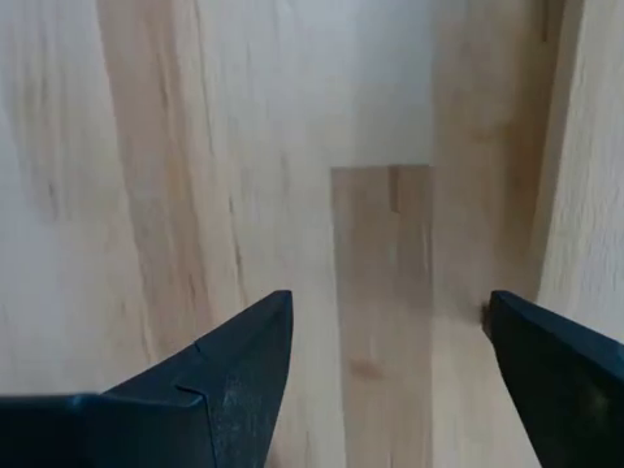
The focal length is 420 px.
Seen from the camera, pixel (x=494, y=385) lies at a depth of 20 cm.
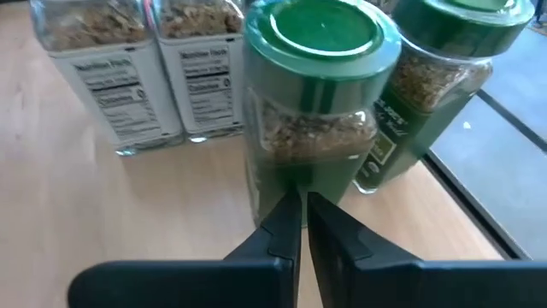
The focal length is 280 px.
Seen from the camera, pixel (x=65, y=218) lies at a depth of 19 cm.
